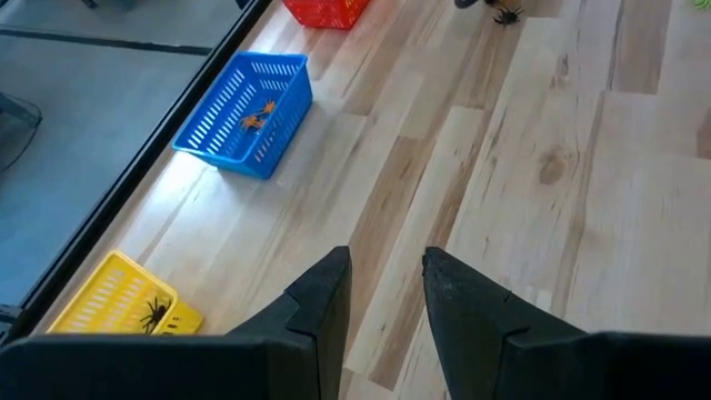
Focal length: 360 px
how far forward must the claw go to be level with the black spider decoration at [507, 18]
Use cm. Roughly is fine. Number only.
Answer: 38
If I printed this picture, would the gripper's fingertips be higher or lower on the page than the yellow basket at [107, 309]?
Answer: higher
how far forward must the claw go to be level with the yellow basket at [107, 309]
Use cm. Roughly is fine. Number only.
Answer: 20
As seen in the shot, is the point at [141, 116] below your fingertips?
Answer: no
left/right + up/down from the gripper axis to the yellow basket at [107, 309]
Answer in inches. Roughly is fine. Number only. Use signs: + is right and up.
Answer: (-10, -7)
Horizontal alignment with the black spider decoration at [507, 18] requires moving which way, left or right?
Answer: right
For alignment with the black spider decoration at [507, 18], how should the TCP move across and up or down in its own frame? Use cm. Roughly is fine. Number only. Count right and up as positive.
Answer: (16, 12)
